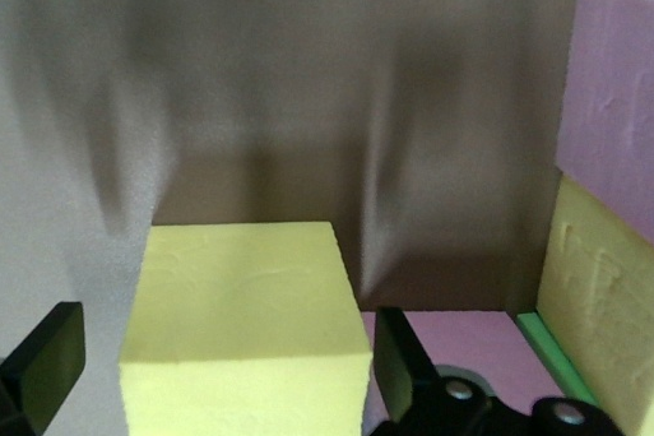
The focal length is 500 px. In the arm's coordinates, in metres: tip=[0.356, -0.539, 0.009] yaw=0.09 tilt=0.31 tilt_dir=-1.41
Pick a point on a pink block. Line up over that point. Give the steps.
Pink block: at (615, 102)
Spot straight below the gripper: (232, 290)
Error right in the image ≈ 0.107 m
Error up in the image ≈ 0.078 m
Image right, in the arm's axes = (cos(yaw), sin(yaw)) = (cos(0.09), sin(0.09)) = (0.996, 0.090)
Image up, in the arm's axes = (-sin(yaw), cos(yaw)) = (-0.090, 0.996)
Move = error right × image right + error up × image up = 0.107 × (0.996, 0.090) + 0.078 × (-0.090, 0.996) = (0.100, 0.087) m
Goal = tip + move = (0.356, -0.539) + (0.100, 0.087) = (0.456, -0.452) m
Distance to move = √(0.100² + 0.087²) = 0.133 m
Lined up already (within 0.02 m)? 0.133 ≥ 0.02, so no
